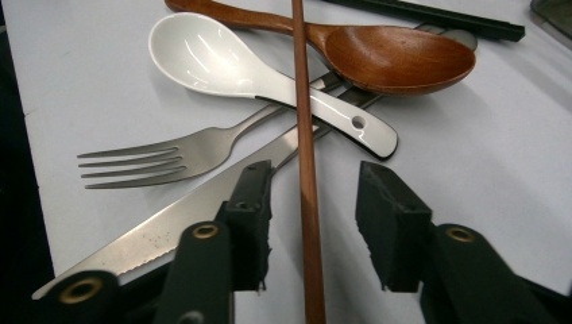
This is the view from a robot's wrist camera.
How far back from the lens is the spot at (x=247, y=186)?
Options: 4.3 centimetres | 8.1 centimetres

8.1 centimetres

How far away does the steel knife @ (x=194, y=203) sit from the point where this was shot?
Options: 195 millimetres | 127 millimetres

127 millimetres

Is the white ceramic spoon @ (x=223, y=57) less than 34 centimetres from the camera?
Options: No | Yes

Yes

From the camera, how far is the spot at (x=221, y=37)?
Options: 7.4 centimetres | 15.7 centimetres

15.7 centimetres

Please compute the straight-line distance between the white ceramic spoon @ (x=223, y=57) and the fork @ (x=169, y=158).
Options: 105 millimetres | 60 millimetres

60 millimetres

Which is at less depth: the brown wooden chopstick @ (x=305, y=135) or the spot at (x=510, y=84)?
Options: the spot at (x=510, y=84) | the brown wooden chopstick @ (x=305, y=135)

the brown wooden chopstick @ (x=305, y=135)

